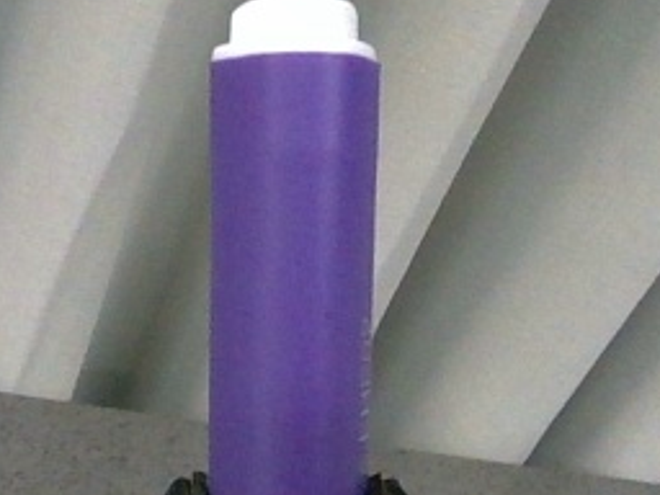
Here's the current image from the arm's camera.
### How far does the camera sit from the surface at column 47, row 485 in centimetres? No need to be exact.
Maybe 40 centimetres.

### How far does the camera sit from the surface at column 1, row 86 in centimetres? No need to be exact.
Maybe 39 centimetres.

### How far does the camera sit from the surface at column 465, row 426 in centimetres? No need to be exact.
Maybe 56 centimetres.

### How far does the camera sit from the surface at column 27, row 32 in centimetres? No need to be exact.
Maybe 38 centimetres.

### How far does the camera sit from the surface at column 496, row 406 in centimetres? No need to be exact.
Maybe 55 centimetres.

### How far does the camera sit from the surface at column 39, row 34 in centimetres? No need to be exact.
Maybe 38 centimetres.

### Give me the depth of the surface at column 630, row 184. Give it in centimetres. No need to be exact.
It's 50 centimetres away.

